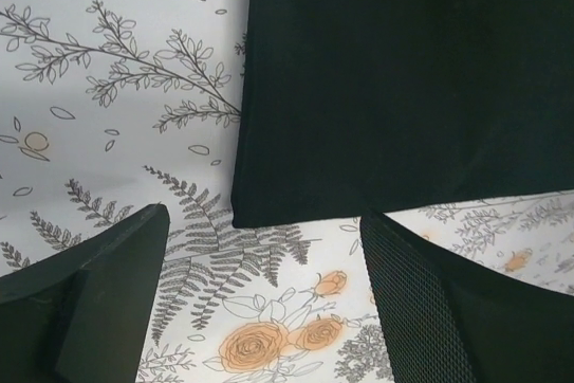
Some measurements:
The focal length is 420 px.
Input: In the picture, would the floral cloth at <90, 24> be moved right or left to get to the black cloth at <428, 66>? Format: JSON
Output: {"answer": "right"}
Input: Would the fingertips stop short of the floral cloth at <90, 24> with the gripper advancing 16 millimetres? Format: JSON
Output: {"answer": true}
